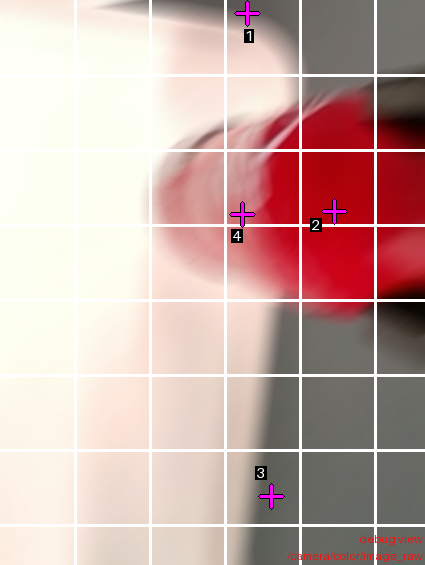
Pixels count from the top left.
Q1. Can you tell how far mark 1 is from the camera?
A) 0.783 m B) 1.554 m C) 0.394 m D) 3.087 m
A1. C) 0.394 m

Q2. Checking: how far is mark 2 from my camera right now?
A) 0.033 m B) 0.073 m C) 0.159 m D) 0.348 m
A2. C) 0.159 m

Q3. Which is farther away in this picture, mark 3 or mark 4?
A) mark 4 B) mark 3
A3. B) mark 3

